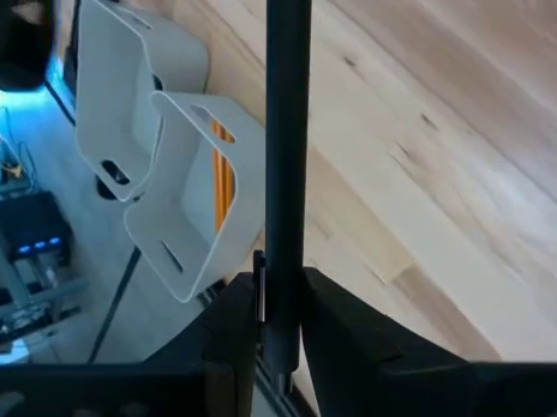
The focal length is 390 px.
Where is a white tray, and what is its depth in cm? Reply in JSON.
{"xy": [192, 255], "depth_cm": 47.4}
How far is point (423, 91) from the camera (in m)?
0.27
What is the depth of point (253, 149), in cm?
34.2
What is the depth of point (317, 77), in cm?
32.4
